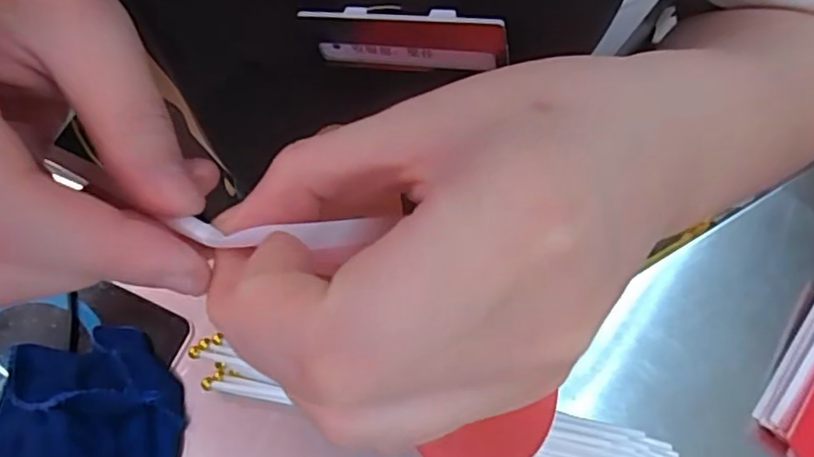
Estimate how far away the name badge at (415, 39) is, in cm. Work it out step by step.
Edge pixels: (298, 18), (506, 29)
True span ≈ 7.0 cm
Span in pixels = √((506 − 298)² + (29 − 18)²) = 208 px
Focal length ≈ 630 px
Depth = focal length × true span ÷ span in pixels = 630 × 7.0 ÷ 208 = 21.2 cm
